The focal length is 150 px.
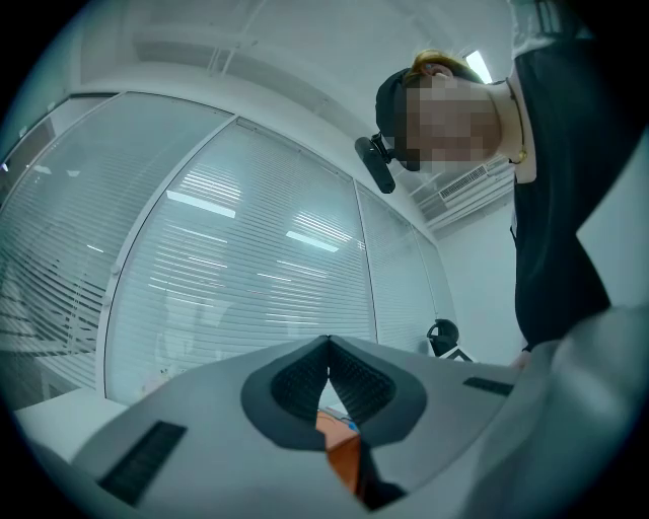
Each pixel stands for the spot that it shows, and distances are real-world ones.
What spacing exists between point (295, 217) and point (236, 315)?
1.699 feet

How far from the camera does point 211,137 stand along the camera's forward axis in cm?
56.7

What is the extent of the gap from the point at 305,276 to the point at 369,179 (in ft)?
4.428

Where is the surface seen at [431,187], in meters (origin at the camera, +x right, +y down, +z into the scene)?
(1.940, -1.311, 2.314)

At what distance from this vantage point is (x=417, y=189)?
232.2cm

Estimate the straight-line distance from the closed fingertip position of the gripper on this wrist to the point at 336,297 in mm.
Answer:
619

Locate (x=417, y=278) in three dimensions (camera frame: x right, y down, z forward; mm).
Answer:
(901, 192, 1359)

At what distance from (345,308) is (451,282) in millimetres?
2515

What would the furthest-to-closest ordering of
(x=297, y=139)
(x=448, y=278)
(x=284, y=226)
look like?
(x=448, y=278) > (x=297, y=139) > (x=284, y=226)

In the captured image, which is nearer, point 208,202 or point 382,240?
point 208,202

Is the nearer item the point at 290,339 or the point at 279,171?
the point at 290,339

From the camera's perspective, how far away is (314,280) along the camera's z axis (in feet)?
2.231

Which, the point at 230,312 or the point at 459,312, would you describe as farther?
the point at 459,312

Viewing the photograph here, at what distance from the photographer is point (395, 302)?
98.9cm

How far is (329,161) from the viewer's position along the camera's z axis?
3.631 feet

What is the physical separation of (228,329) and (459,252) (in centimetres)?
321.8

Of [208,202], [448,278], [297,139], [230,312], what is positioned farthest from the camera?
[448,278]

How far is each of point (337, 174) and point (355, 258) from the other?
30.04 inches

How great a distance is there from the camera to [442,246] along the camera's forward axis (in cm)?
246.6

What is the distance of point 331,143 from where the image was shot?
128.8 centimetres

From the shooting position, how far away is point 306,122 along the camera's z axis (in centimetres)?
121.4

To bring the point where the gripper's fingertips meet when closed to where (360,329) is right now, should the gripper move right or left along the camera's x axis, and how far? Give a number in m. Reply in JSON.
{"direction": "right", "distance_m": 0.172}

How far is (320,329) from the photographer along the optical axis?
60.3cm

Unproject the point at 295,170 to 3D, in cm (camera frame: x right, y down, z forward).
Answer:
(-18.7, -56.1, 88.8)

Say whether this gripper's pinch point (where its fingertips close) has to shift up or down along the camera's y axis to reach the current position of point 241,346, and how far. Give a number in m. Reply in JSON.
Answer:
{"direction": "down", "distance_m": 0.227}

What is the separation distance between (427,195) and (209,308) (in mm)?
3408

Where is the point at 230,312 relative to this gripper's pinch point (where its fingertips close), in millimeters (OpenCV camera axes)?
(-313, 122, 324)
